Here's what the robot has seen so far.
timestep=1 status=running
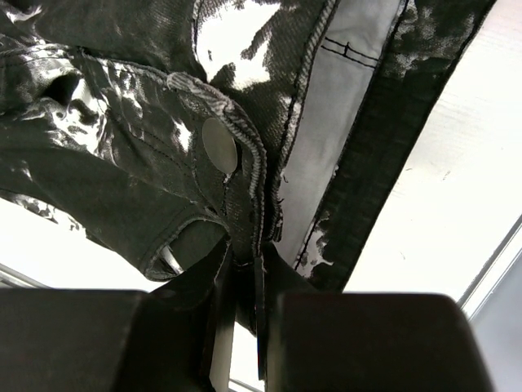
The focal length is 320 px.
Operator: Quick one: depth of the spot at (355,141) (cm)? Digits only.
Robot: 21.9
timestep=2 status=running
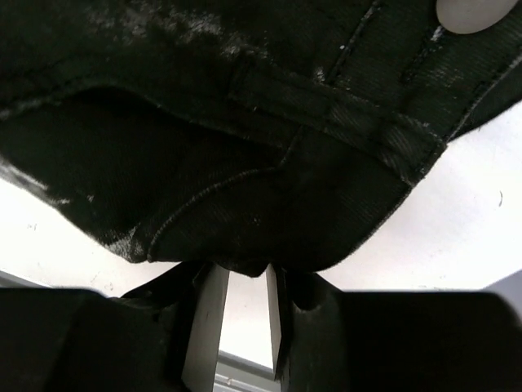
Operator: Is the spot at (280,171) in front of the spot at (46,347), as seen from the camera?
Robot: no
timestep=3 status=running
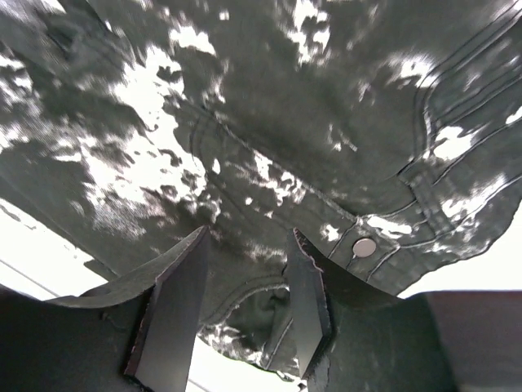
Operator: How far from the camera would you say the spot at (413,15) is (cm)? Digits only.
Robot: 18.9
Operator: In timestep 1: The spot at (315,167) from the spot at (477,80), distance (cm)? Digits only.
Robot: 11.2
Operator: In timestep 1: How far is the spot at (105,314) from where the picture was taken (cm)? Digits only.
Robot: 3.3
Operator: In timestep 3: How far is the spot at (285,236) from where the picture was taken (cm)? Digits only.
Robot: 24.6
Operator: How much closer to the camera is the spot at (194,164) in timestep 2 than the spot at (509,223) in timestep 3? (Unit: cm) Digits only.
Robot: 13.1
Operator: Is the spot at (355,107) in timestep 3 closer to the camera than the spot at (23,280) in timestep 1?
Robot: yes
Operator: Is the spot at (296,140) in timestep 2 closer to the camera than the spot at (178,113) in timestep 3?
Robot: yes
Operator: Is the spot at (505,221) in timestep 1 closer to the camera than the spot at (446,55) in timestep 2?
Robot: no
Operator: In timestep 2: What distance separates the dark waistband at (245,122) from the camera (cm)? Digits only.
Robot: 10.6
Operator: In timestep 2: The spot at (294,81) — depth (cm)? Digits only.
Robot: 10.2
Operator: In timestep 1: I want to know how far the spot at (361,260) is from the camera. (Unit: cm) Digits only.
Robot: 25.2
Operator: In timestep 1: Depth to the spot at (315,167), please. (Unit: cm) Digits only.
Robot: 23.4
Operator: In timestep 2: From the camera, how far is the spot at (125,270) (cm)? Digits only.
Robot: 18.1
